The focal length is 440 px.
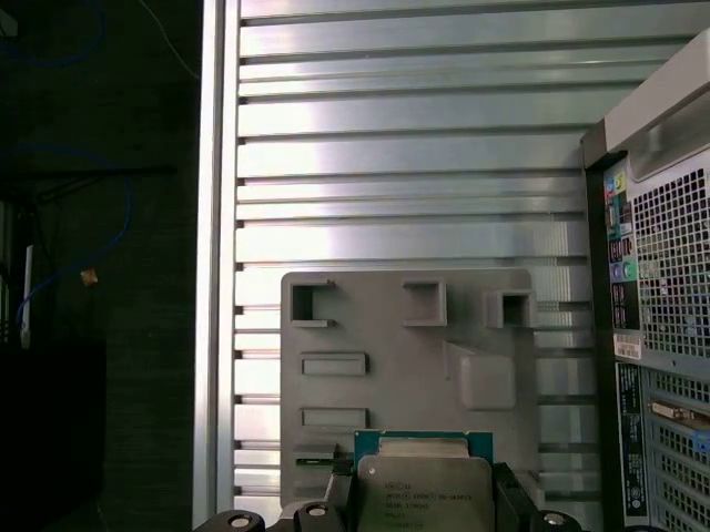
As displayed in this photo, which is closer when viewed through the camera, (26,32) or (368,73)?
(368,73)

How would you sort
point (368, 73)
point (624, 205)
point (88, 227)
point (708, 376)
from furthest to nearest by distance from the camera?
point (88, 227), point (368, 73), point (624, 205), point (708, 376)

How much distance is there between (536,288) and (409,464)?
0.271 meters

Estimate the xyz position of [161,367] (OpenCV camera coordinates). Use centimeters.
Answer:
(-56.3, 27.9, 128.4)

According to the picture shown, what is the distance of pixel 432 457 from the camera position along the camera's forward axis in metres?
0.152

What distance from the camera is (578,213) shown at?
382mm

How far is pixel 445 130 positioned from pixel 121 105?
1.299 meters

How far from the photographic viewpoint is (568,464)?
1.209ft

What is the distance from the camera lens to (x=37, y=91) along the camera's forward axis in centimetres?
137.2

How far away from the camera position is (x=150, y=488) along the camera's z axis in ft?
4.137

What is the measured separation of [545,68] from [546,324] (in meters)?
0.230

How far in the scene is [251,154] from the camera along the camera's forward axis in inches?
16.15

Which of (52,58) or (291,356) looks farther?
(52,58)

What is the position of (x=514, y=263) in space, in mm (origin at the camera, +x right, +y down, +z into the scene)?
(140, -8, 383)

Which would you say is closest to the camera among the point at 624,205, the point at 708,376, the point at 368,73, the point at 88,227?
the point at 708,376

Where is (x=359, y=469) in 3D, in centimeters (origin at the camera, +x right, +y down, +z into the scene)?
(0.2, 7.0, 15.5)

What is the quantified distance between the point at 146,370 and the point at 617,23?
1.332 meters

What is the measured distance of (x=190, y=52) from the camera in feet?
4.417

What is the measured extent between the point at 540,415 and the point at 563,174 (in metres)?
0.210

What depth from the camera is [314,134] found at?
407mm

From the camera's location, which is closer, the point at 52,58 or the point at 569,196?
the point at 569,196

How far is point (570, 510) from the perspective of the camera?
36.7 centimetres

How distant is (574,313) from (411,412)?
16.4 centimetres
